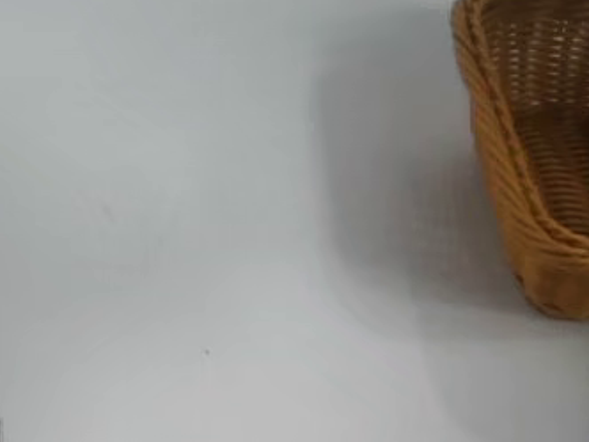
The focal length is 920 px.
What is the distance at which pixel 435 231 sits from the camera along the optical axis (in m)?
0.477

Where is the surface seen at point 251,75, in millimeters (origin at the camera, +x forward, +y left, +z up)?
(556, 26, 87)

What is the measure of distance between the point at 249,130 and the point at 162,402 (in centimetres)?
18.6

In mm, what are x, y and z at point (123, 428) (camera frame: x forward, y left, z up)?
(384, 72, -87)

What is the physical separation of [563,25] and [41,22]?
312mm

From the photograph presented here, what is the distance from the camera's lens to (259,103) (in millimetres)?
539

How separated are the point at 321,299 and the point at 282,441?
0.266 ft

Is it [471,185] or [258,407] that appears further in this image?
[471,185]

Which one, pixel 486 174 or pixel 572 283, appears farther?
pixel 486 174

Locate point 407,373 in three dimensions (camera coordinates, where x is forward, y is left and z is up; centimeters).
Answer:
(41.2, -5.1, -6.9)

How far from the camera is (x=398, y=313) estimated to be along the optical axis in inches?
17.21

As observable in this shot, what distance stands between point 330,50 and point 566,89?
147 millimetres

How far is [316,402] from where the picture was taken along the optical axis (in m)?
0.399

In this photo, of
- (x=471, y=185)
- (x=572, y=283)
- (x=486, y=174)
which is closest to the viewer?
(x=572, y=283)

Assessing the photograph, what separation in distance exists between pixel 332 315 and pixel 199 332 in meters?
0.063

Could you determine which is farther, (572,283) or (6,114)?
(6,114)

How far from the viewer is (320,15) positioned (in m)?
0.601

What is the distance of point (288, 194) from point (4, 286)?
0.151 meters

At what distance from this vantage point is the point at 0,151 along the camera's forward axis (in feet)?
1.637

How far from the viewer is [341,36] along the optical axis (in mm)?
587

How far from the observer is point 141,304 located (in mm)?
432

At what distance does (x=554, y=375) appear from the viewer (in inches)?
16.31

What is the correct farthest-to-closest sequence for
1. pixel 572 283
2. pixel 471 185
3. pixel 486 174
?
pixel 471 185 > pixel 486 174 > pixel 572 283
